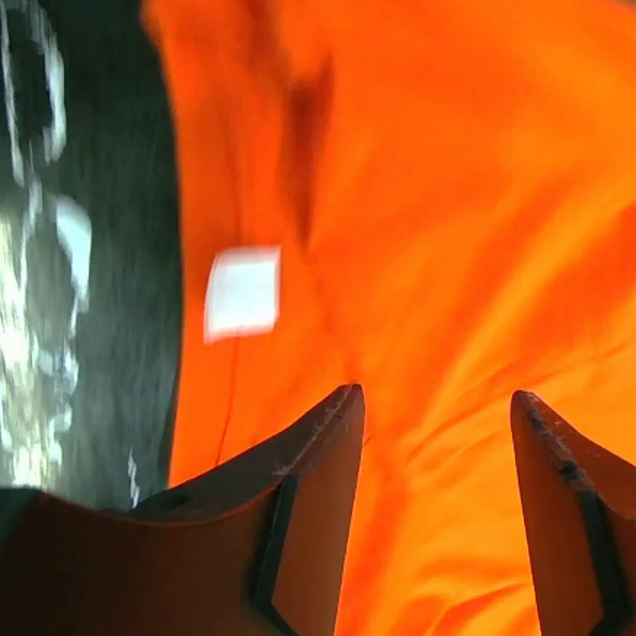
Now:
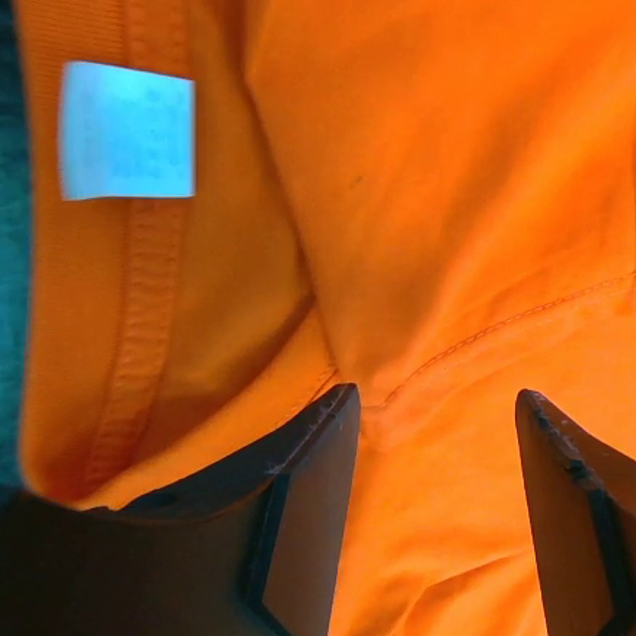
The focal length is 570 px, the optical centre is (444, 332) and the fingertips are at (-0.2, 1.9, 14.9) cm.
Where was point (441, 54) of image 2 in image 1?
[438, 219]
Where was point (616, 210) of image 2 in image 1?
[581, 308]
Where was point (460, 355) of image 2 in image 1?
[466, 421]
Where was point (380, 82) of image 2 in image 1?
[396, 243]
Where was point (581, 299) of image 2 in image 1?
[561, 374]
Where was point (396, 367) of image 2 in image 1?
[416, 430]
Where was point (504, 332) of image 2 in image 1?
[500, 402]
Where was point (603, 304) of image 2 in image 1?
[580, 377]
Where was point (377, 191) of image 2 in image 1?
[396, 313]
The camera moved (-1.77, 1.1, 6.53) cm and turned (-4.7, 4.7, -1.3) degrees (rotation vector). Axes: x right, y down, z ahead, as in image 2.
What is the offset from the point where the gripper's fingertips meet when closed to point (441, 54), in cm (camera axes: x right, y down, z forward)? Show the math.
Match in image 1: (438, 219)
Lens distortion: small
Corrected for the turn = (438, 219) rotated by (4.7, -4.7, 1.3) degrees = (394, 168)
Parallax in y = 168 - 54 = 114 px
Pixels from centre = 168 - 332 = -164 px
Depth = (focal length * move down - pixels from centre * move ahead) / parallax = (570 * 1.1 - (-164) * 6.53) / 114 = (627 - (-1070.92)) / 114 = 1697.92 / 114 = 14.9 cm
Right of the camera = (x - centre x) * depth / focal length = (441 - 444) * 14.9 / 570 = -0.1 cm
Down from the camera = (y - centre y) * depth / focal length = (54 - 332) * 14.9 / 570 = -7.3 cm
Offset = (right, down, depth) - fingertips = (-0.1, -7.3, 14.9) - (-0.2, 1.9, 14.9) = (0.1, -9.2, 0.0) cm
If I closed now, would that point be between the fingertips? no
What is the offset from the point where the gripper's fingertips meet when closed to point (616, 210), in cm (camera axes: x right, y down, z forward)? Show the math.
Match in image 1: (581, 308)
Lens distortion: small
Corrected for the turn = (581, 308) rotated by (4.7, -4.7, 1.3) degrees = (534, 264)
Parallax in x = 534 - 616 = -82 px
Pixels from centre = 534 - 444 = 90 px
Depth = (focal length * move right - pixels from centre * move ahead) / parallax = (570 * (-1.77) - 90 * 6.53) / (-82) = (-1008.9 - 587.7) / (-82) = -1596.6 / (-82) = 19.5 cm
Right of the camera = (x - centre x) * depth / focal length = (616 - 444) * 19.5 / 570 = 5.9 cm
Down from the camera = (y - centre y) * depth / focal length = (210 - 332) * 19.5 / 570 = -4.2 cm
Offset = (right, down, depth) - fingertips = (5.9, -4.2, 19.5) - (-0.2, 1.9, 14.9) = (6.1, -6.1, 4.6) cm
If I closed now, would that point be between the fingertips? no
